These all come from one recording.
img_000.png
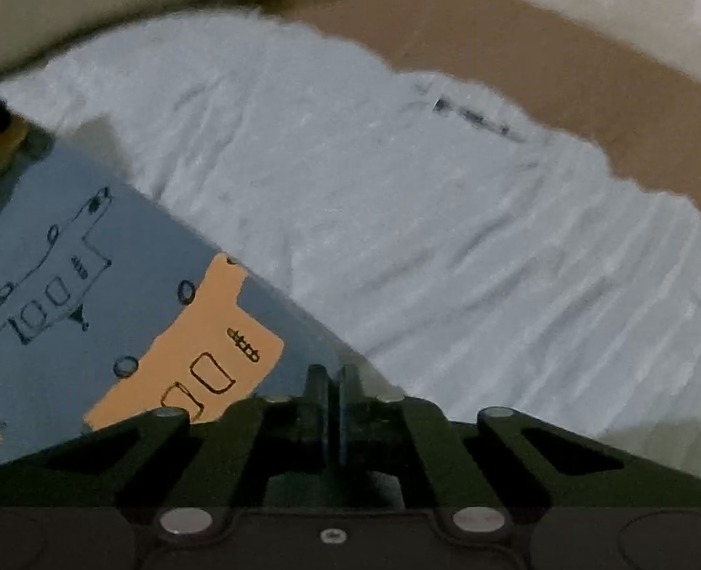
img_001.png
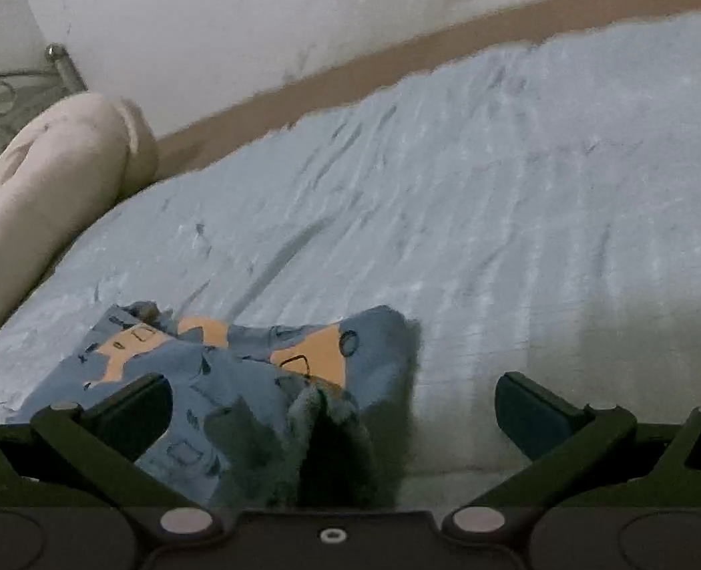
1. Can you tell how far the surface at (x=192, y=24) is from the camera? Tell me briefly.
The camera is 56.3 inches from the surface at (x=192, y=24).
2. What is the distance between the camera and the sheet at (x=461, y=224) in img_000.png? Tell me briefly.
Roughly 10.7 inches.
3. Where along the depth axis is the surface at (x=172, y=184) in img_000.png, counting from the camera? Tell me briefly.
Its depth is about 11.2 inches.
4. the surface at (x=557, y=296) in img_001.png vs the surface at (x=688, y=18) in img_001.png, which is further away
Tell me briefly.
The surface at (x=688, y=18) in img_001.png is more distant.
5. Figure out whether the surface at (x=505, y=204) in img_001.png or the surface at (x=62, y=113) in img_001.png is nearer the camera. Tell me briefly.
the surface at (x=505, y=204) in img_001.png
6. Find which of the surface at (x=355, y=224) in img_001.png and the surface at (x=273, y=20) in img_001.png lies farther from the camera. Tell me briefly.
The surface at (x=273, y=20) in img_001.png is deeper.
